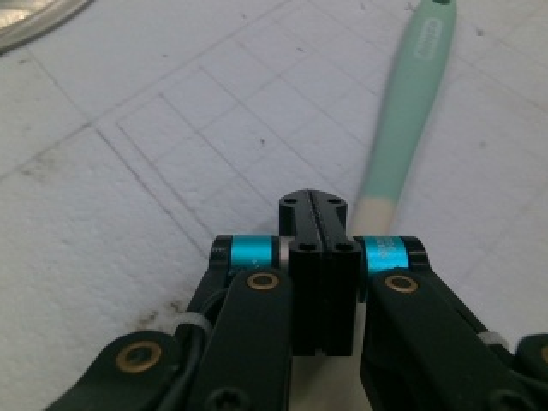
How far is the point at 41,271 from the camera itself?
11.0 centimetres

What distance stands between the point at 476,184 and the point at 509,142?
0.023 m

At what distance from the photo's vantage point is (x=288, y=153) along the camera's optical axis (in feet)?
0.423

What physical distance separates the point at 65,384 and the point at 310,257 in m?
0.076

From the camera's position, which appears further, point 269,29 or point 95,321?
point 269,29

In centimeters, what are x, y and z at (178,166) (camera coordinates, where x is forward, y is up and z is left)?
(12.7, 1.3, 3.2)

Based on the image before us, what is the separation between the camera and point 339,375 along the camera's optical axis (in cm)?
8.9

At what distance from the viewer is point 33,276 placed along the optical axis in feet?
0.360

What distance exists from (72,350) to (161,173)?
0.058 m

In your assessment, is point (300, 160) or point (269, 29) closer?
point (300, 160)

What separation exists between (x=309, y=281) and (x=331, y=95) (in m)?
0.090

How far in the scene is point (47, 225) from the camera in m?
0.117

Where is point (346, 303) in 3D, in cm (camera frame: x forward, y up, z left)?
(7.4, -1.9, -1.4)

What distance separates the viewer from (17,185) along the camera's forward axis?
124 mm

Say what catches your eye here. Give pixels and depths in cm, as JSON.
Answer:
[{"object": "utensil", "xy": [410, 112], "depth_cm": 13.6}]

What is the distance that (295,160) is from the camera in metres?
0.128

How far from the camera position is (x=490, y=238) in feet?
0.374

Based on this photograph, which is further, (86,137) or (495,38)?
(495,38)
